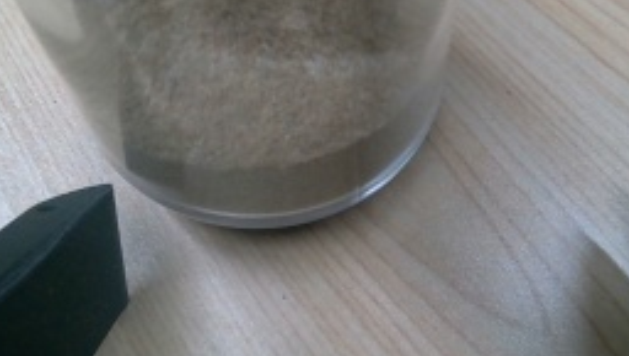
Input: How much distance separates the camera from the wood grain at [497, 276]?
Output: 11.3 cm
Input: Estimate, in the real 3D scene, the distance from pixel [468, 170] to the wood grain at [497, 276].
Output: 2.5 cm
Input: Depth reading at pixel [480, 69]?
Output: 13.6 cm
